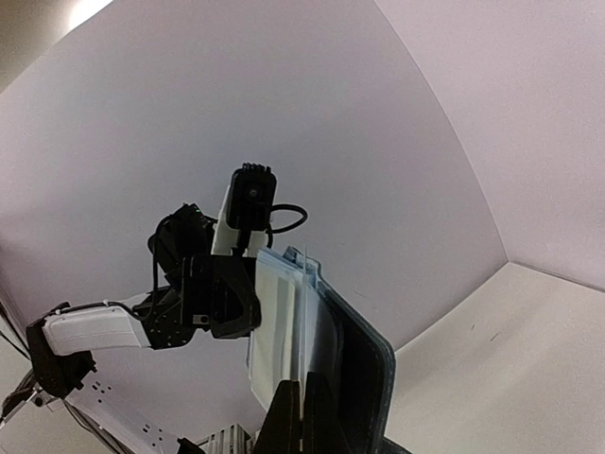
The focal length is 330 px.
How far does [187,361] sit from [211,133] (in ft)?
1.495

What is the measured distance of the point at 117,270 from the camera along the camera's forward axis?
0.572 metres

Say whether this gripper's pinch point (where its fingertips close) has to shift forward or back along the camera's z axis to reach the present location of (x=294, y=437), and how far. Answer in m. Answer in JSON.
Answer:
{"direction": "back", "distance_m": 0.025}

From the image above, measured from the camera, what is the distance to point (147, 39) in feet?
1.738

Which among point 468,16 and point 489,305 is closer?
point 468,16

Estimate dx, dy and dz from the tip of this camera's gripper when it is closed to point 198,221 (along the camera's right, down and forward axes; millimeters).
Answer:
(-102, -58, 243)

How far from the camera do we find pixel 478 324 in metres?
0.553

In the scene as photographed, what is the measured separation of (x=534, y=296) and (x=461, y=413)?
0.282m

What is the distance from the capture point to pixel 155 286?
1.222ft

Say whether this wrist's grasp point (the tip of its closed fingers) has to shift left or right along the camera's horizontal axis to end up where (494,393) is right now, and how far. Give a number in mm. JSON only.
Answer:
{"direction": "right", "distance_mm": 308}

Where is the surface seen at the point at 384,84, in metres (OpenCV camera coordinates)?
(0.182, -0.293, 0.608)

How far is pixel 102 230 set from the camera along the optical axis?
1.837ft

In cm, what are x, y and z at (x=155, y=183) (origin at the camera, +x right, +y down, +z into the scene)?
(-26.2, -8.2, 56.7)

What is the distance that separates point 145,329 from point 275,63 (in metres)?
0.512

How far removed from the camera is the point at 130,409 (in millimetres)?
427

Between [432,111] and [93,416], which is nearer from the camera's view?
[93,416]

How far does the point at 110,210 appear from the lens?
21.99 inches

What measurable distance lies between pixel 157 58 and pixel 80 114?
0.192m

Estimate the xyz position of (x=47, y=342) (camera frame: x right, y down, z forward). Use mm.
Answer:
(-350, 163, 347)

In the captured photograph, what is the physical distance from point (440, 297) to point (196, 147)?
23.66 inches

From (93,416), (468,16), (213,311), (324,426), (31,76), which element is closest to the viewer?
(324,426)

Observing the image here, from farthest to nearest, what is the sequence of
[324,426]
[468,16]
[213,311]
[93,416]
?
1. [468,16]
2. [93,416]
3. [213,311]
4. [324,426]

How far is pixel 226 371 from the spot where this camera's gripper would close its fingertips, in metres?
0.600

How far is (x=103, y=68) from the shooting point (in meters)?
0.524

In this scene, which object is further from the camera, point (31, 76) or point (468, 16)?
point (31, 76)

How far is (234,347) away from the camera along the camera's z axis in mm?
617
